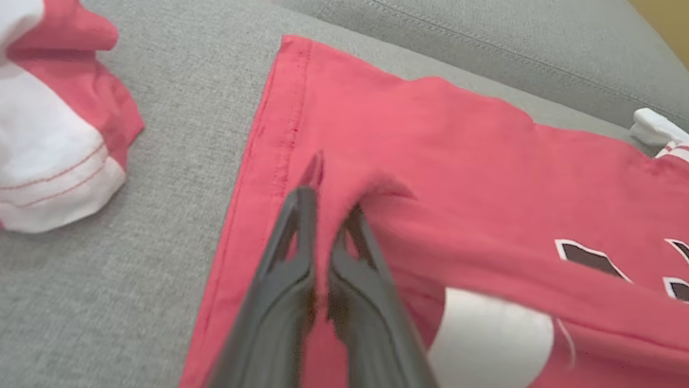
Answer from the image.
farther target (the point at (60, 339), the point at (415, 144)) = point at (415, 144)
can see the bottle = no
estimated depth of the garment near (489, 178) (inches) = 9.3
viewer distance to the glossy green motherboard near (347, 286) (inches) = not found
